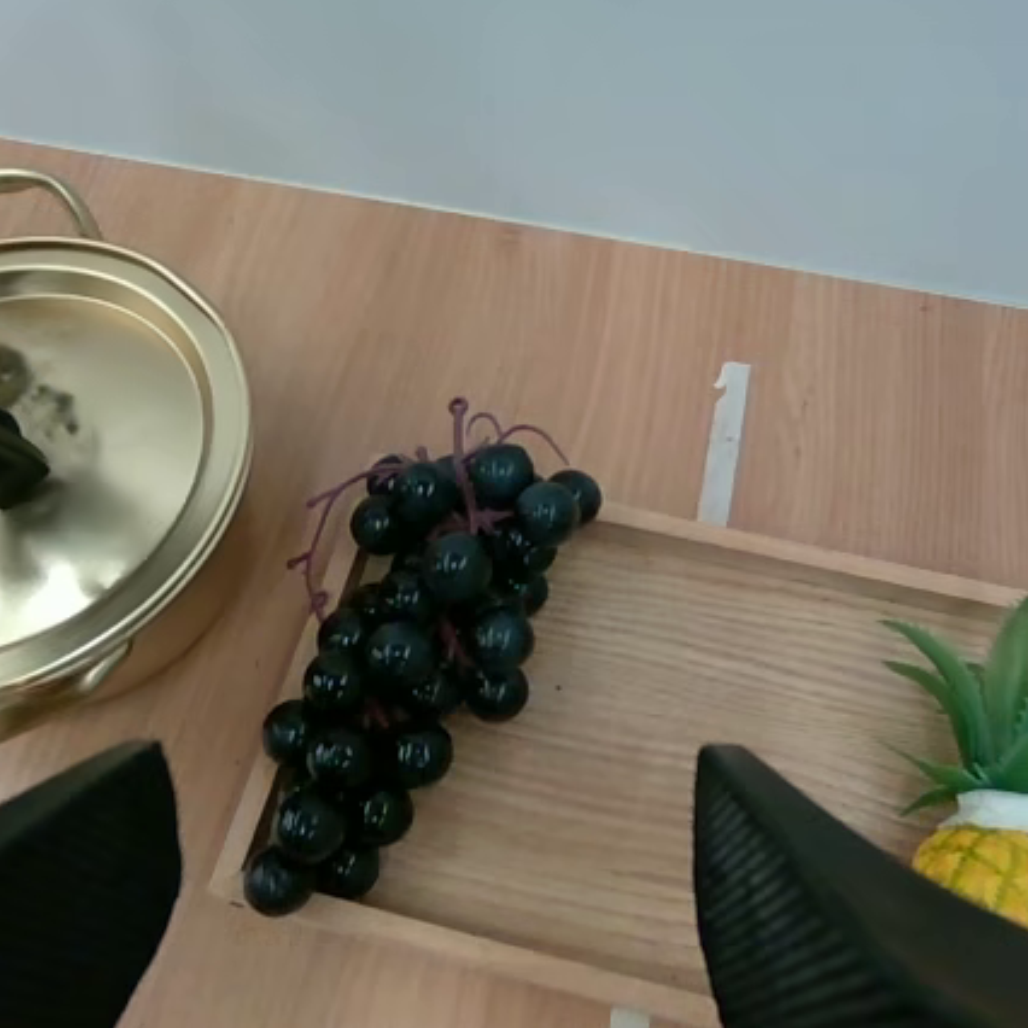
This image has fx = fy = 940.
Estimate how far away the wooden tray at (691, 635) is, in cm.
30.6
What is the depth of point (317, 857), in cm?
26.3
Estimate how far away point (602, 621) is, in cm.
33.5
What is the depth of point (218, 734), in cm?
32.7
